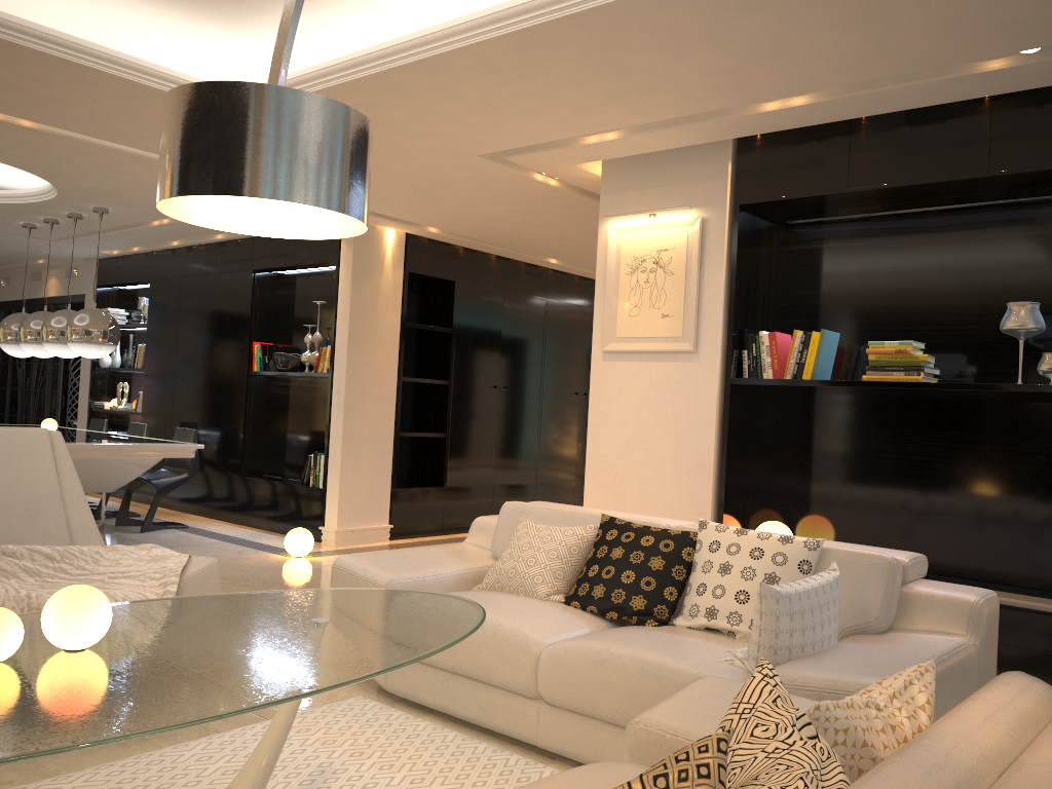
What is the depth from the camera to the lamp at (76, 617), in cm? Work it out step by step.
Edges: (40, 617), (112, 617)
Real size parallel to the image plane ≈ 16.1 cm
Size in the image = 112 − 40 = 72 px
Focal length ≈ 910 px
Depth = focal length × real size ÷ size in the image = 910 × 16.1 ÷ 72 = 203.5 cm
